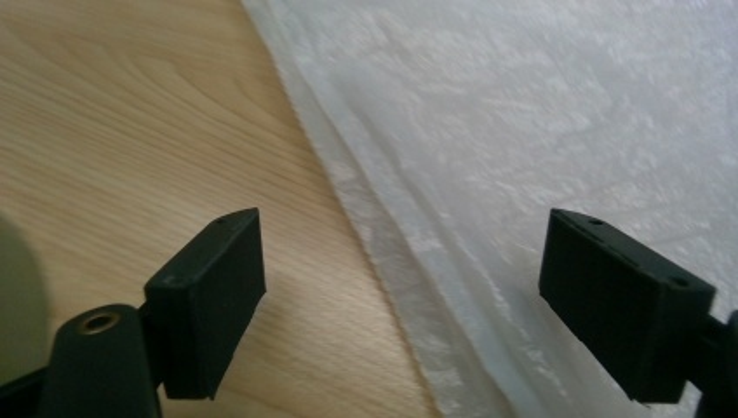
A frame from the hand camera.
Checking the surface at x=157, y=220 against the surface at x=578, y=385, the farther from the camera turns out to be the surface at x=157, y=220.
The surface at x=35, y=338 lies at roughly 10.3 centimetres from the camera.
The surface at x=35, y=338 and the surface at x=134, y=21 are 14.2 centimetres apart.
